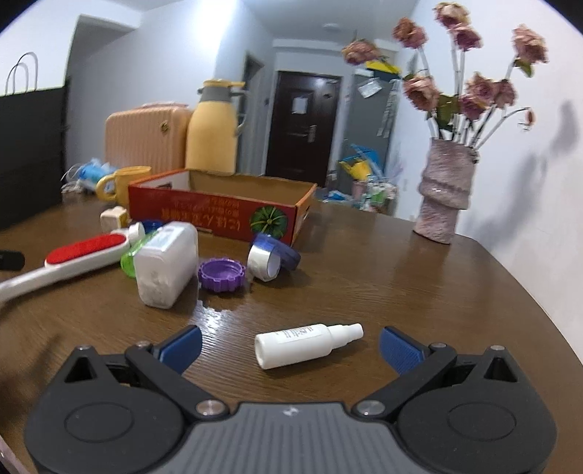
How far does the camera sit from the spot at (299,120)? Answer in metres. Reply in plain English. 4.63 m, roughly.
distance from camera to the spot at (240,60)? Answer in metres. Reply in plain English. It's about 3.04 m away.
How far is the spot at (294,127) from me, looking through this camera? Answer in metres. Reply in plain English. About 4.68 m.
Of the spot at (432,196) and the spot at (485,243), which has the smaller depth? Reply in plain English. It looks like the spot at (432,196) is nearer.
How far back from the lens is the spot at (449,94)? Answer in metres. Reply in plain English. The depth is 1.08 m.
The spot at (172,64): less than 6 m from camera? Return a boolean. true
